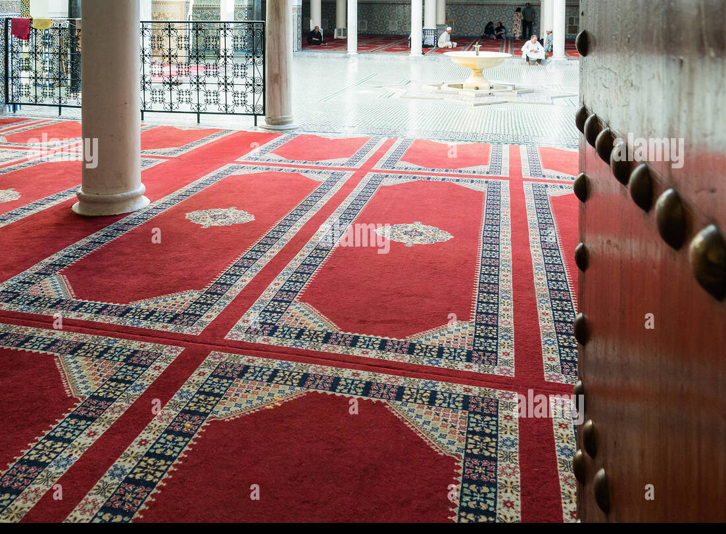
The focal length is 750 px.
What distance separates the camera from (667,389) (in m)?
0.39

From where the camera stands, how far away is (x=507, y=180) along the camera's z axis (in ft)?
13.8

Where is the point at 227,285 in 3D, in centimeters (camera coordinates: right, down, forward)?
(-45, 6, 251)

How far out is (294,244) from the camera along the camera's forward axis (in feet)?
9.79

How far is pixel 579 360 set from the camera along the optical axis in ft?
2.66

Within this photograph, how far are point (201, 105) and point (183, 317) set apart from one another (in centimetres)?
495

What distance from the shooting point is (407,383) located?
1871mm

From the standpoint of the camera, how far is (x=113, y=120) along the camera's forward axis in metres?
3.27

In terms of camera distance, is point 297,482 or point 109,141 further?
point 109,141

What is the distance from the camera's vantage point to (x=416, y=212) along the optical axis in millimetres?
3470

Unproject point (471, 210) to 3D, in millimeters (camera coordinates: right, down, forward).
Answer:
(514, -269, 3561)

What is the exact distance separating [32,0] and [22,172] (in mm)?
7510

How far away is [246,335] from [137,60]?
5.84ft

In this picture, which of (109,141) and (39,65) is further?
(39,65)

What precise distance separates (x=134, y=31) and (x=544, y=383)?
2.42 m

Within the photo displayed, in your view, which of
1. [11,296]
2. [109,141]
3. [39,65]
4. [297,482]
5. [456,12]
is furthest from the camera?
[456,12]

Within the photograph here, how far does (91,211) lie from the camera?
3320 mm

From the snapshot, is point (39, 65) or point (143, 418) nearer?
point (143, 418)

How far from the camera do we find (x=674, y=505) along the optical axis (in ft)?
1.26

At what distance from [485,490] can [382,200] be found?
239 cm

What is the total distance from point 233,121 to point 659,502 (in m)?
5.99

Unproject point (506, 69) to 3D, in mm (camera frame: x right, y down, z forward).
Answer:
(2133, -2948, 11244)

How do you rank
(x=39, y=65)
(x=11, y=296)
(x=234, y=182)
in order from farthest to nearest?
1. (x=39, y=65)
2. (x=234, y=182)
3. (x=11, y=296)
